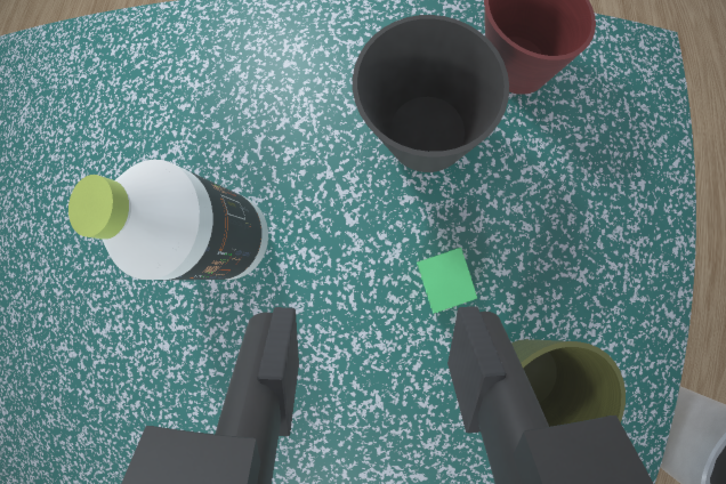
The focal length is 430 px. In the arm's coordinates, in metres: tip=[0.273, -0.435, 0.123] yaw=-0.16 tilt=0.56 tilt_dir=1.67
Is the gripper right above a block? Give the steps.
Block: at (446, 280)
Going straight down, the gripper lands at: (398, 299)
Gap right in the picture ≈ 0.034 m
Gap up in the picture ≈ 0.015 m
Picture right, in the arm's axes = (cos(yaw), sin(yaw)) = (cos(-0.16), sin(-0.16)) = (0.987, -0.159)
Picture up, in the arm's axes = (-sin(yaw), cos(yaw)) = (0.159, 0.987)
Move = gap right × picture right + gap up × picture up = 0.034 × (0.987, -0.159) + 0.015 × (0.159, 0.987) = (0.036, 0.009) m
Goal = tip + move = (0.273, -0.435) + (0.036, 0.009) = (0.309, -0.426) m
Distance to move = √(0.036² + 0.009²) = 0.037 m
Lined up (within 0.02 m)? 0.037 ≥ 0.02, so no
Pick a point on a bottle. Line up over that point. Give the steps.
Bottle: at (170, 224)
Going straight down, the gripper lands at: (398, 299)
Gap right in the picture ≈ -0.111 m
Gap up in the picture ≈ 0.042 m
Picture right, in the arm's axes = (cos(yaw), sin(yaw)) = (cos(-0.16), sin(-0.16)) = (0.987, -0.159)
Picture up, in the arm's axes = (-sin(yaw), cos(yaw)) = (0.159, 0.987)
Move = gap right × picture right + gap up × picture up = -0.111 × (0.987, -0.159) + 0.042 × (0.159, 0.987) = (-0.103, 0.059) m
Goal = tip + move = (0.273, -0.435) + (-0.103, 0.059) = (0.170, -0.376) m
Distance to move = √((-0.103)² + 0.059²) = 0.119 m
Lined up to begin with (within 0.02 m)? 0.119 ≥ 0.02, so no
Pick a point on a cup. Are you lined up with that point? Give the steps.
Cup: at (572, 380)
Going straight down, the gripper lands at: (398, 299)
Gap right in the picture ≈ 0.126 m
Gap up in the picture ≈ -0.059 m
Picture right, in the arm's axes = (cos(yaw), sin(yaw)) = (cos(-0.16), sin(-0.16)) = (0.987, -0.159)
Picture up, in the arm's axes = (-sin(yaw), cos(yaw)) = (0.159, 0.987)
Move = gap right × picture right + gap up × picture up = 0.126 × (0.987, -0.159) + (-0.059) × (0.159, 0.987) = (0.115, -0.078) m
Goal = tip + move = (0.273, -0.435) + (0.115, -0.078) = (0.388, -0.513) m
Distance to move = √(0.115² + (-0.078)²) = 0.139 m
Lined up (within 0.02 m)? 0.139 ≥ 0.02, so no
